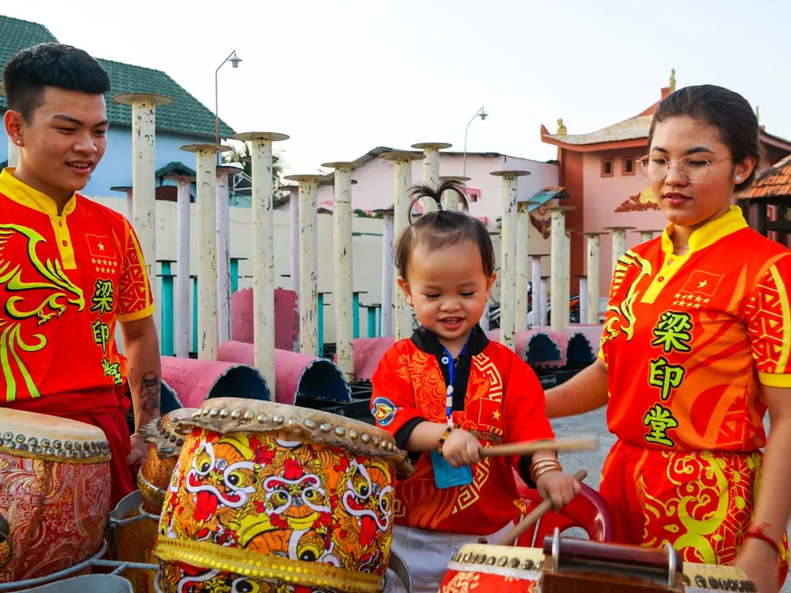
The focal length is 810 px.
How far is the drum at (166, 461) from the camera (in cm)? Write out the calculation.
Edge pixels: (182, 408), (146, 512)
Real size ≈ 27.1 cm
Size in pixels = √((182 − 146)² + (512 − 408)²) = 110 px
Depth = focal length × real size ÷ size in pixels = 810 × 27.1 ÷ 110 = 199.6 cm
